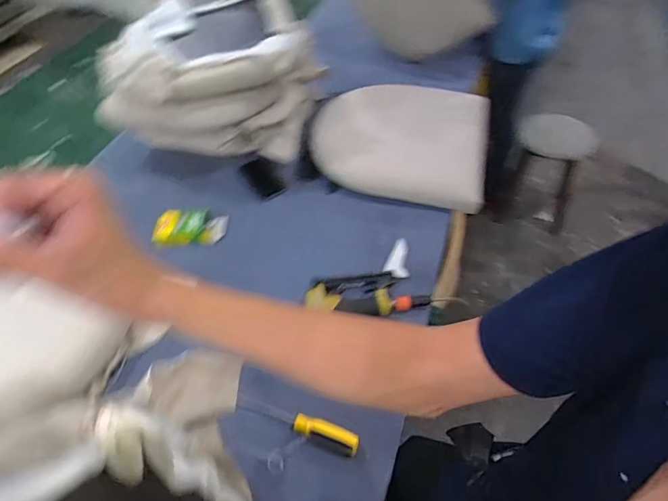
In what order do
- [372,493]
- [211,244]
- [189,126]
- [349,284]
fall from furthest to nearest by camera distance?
1. [189,126]
2. [211,244]
3. [349,284]
4. [372,493]

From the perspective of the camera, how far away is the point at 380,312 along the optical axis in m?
0.89

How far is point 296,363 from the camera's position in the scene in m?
0.35

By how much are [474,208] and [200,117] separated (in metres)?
0.73

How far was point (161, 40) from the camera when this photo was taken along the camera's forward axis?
3.684 feet

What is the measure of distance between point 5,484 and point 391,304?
0.66 meters

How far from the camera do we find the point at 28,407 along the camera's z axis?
2.797 ft

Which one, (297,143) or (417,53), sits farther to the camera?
(417,53)

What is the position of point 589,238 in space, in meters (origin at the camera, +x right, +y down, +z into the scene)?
(1.048, -0.048, 1.762)

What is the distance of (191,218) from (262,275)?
21.9cm

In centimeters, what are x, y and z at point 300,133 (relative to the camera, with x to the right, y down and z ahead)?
(-9.1, -31.6, 116.7)

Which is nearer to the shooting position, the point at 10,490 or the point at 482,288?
the point at 10,490

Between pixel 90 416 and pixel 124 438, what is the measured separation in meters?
0.05

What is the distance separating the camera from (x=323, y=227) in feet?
3.47

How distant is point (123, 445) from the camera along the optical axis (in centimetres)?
49.3

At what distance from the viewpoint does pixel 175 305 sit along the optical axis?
297 millimetres

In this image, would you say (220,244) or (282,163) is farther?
(282,163)

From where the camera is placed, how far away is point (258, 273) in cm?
103.5

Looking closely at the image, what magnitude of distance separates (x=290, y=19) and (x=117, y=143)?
2.055ft

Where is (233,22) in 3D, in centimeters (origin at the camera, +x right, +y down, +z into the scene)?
(-29.4, -66.8, 126.0)

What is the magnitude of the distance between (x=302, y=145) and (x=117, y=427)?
2.850 ft

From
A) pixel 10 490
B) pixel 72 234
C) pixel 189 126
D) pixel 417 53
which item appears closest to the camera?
pixel 72 234

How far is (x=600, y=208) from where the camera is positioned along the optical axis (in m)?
1.76
